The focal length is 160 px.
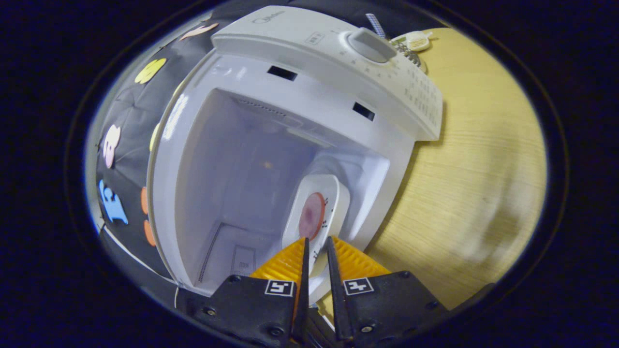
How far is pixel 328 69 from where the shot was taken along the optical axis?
8.4 centimetres

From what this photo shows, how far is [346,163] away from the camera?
0.694 ft

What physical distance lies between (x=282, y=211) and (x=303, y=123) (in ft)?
1.053

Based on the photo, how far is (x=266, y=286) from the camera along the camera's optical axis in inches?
2.24

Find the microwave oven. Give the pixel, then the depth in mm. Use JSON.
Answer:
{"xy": [271, 159], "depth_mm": 371}

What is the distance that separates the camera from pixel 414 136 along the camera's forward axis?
136 mm

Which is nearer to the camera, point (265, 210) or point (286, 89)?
point (286, 89)

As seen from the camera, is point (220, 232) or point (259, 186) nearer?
point (220, 232)

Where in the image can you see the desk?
(474,183)

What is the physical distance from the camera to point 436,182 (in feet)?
0.400

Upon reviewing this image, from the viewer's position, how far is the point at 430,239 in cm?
10.5

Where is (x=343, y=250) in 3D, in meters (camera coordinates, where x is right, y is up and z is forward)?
(0.028, -0.067, 0.111)

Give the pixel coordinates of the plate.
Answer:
[298,205]

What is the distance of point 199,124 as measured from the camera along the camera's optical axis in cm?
10.2

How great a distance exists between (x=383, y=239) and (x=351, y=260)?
9.0 cm

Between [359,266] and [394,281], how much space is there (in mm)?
33

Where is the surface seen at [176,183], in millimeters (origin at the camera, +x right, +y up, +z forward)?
(-114, -7, 97)

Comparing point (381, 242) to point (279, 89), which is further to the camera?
point (381, 242)

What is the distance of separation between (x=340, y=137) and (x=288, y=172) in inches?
10.65

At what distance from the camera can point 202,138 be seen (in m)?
0.119
